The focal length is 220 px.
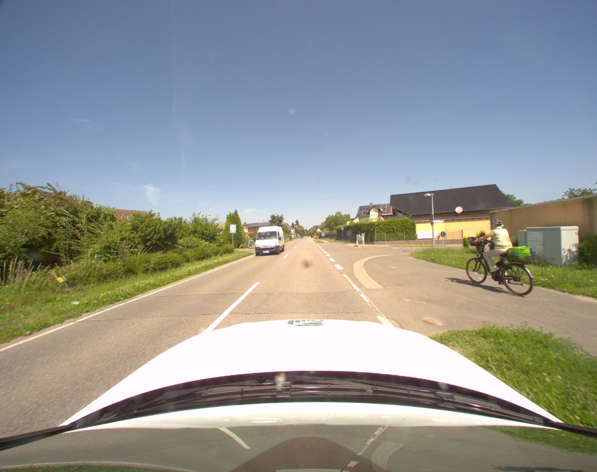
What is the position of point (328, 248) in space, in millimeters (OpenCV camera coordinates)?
(2803, 1521, 24355)

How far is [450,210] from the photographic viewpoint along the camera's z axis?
32657 mm

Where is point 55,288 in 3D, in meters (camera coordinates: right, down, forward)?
(-6.86, 1.48, 6.20)

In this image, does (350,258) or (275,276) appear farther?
(350,258)

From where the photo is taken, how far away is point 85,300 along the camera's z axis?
5576mm

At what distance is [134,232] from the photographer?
10.9m

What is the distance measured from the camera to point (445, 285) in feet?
20.1

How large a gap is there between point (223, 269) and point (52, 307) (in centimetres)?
606

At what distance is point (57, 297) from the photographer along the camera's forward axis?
5.84 m

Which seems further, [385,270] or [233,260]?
[233,260]

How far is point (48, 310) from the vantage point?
4935 millimetres

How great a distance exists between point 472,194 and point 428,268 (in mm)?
33482

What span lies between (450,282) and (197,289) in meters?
7.48

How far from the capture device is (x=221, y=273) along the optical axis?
31.0ft

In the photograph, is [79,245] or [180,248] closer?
[79,245]

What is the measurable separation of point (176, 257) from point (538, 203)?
1766cm

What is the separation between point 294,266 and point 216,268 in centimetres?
413

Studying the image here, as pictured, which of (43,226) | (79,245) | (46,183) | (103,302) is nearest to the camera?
(103,302)

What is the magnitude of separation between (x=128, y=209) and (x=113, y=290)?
28955 millimetres

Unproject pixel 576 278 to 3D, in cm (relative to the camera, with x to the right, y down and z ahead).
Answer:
(689, 109, 562)

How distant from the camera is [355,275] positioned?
26.6 feet

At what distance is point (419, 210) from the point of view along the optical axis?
34.6 meters

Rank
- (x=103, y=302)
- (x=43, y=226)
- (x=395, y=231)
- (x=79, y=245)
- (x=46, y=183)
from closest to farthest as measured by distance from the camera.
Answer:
(x=103, y=302)
(x=43, y=226)
(x=79, y=245)
(x=46, y=183)
(x=395, y=231)
